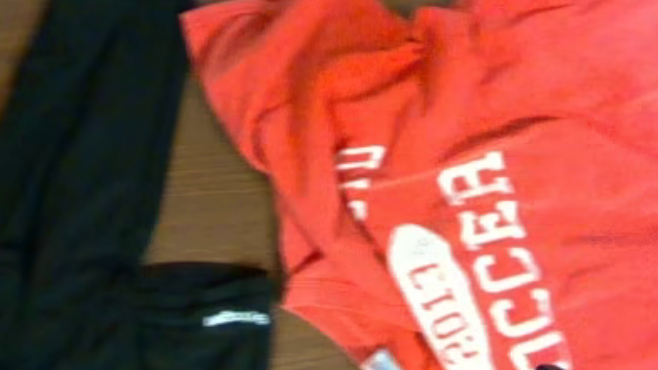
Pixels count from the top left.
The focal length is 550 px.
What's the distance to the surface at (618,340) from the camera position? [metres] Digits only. 0.450
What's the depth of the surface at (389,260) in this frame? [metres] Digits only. 0.420
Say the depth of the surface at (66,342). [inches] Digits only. 16.2
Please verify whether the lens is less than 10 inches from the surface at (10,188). no
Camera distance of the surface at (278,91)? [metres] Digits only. 0.449
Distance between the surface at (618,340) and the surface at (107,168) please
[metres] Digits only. 0.433
